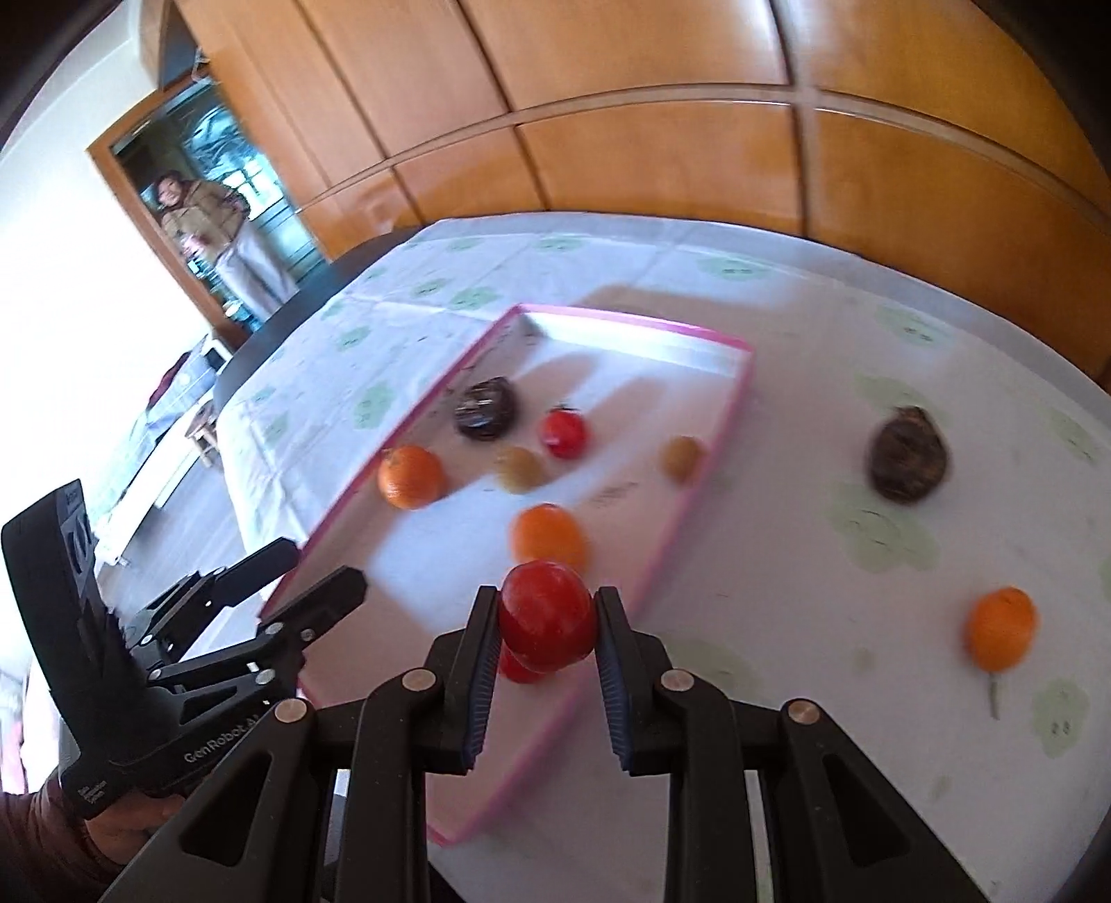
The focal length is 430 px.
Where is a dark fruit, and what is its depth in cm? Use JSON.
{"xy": [908, 459], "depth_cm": 16.0}
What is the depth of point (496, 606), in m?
0.111
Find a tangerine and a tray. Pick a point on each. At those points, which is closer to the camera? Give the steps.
Tangerine: at (410, 474), depth ≈ 24.0 cm
Tray: at (646, 380), depth ≈ 26.7 cm
Compare the depths: 24.0 < 26.7
Closer to the camera: tangerine
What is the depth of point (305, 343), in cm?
55.7
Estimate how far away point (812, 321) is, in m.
0.258
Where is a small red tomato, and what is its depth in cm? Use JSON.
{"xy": [546, 609], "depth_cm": 10.6}
